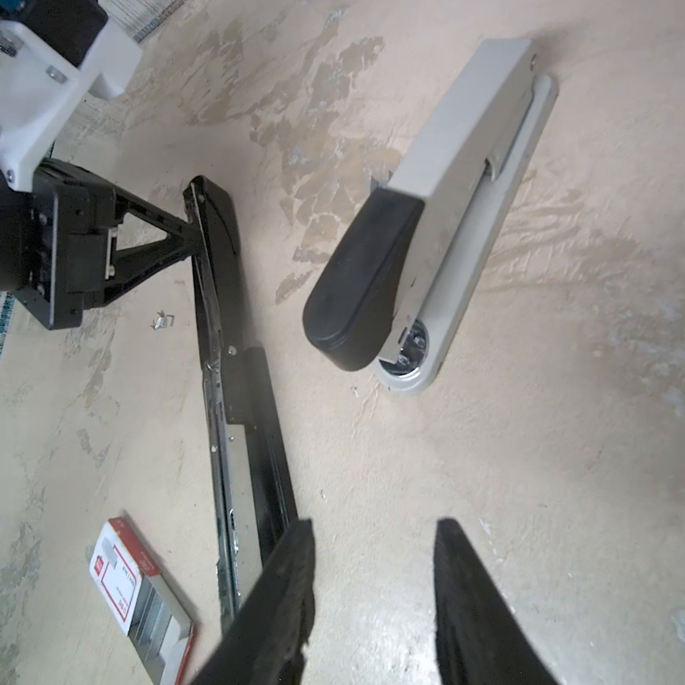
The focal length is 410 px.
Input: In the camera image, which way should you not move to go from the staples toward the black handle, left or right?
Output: left
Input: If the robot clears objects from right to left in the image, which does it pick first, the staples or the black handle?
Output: the black handle
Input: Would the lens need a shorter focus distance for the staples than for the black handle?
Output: no
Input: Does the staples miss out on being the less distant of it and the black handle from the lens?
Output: yes
